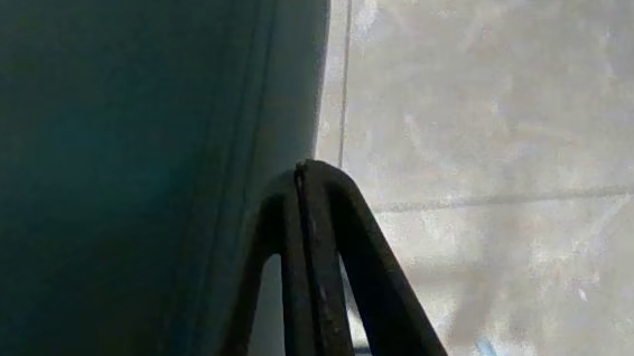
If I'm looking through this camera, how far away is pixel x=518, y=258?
roughly 74.2 centimetres

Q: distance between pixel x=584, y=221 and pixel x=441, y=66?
roughly 26.9 centimetres

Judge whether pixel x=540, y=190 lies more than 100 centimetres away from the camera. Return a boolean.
false

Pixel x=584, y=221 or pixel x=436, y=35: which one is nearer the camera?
pixel x=584, y=221

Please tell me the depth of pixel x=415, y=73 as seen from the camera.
roughly 91.8 centimetres

